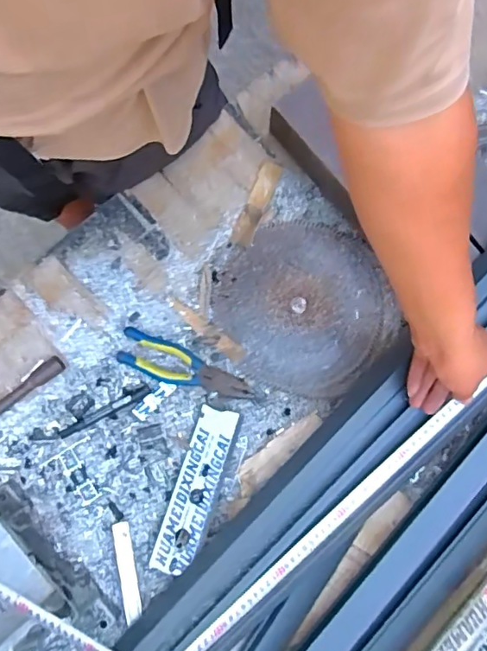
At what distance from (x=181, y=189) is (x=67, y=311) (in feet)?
0.77

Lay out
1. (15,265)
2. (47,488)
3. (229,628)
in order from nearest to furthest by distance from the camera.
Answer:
(229,628), (47,488), (15,265)

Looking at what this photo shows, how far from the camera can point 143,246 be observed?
0.75 meters

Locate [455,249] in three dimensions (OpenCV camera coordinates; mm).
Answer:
(185, -67, 449)

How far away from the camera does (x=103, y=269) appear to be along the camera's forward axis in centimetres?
74.4

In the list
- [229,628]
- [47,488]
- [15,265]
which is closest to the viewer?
[229,628]

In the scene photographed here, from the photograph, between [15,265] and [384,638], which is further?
[15,265]

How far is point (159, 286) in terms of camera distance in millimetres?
748

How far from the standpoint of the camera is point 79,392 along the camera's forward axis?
72.7 centimetres

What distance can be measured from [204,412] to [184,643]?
27.1cm

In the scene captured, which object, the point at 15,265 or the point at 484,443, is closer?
the point at 484,443

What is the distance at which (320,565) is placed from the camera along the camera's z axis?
0.66 m

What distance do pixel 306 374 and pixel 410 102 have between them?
1.508ft

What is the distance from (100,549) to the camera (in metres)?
0.71

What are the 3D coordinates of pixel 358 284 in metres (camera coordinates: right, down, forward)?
(0.168, -0.061, 0.754)

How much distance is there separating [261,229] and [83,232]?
0.25 meters

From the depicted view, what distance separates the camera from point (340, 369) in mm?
744

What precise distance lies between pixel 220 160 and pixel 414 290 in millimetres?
399

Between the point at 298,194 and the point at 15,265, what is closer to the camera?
the point at 298,194

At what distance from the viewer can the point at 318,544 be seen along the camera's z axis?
2.109 ft

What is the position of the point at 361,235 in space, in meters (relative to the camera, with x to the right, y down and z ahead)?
(0.175, -0.134, 0.766)

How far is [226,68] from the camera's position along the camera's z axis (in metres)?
0.80

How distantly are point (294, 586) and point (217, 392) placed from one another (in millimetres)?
258
